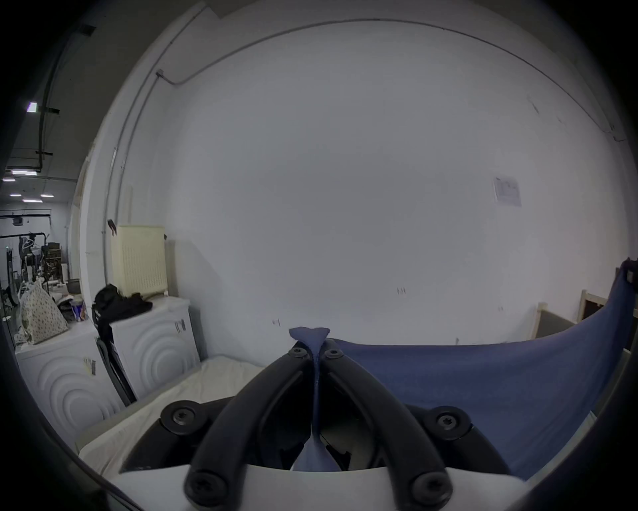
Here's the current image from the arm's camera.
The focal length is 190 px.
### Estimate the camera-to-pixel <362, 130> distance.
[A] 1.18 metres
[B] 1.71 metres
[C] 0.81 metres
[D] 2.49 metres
C

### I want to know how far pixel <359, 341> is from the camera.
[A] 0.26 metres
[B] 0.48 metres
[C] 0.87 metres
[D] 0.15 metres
C

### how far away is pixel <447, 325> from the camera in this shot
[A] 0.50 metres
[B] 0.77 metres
B

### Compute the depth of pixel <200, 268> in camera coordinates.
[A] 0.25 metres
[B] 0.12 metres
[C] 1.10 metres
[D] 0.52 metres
C

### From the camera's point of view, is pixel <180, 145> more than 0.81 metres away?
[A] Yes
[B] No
A

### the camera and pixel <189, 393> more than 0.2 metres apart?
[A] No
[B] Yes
B

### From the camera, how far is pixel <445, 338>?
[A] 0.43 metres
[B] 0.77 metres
B

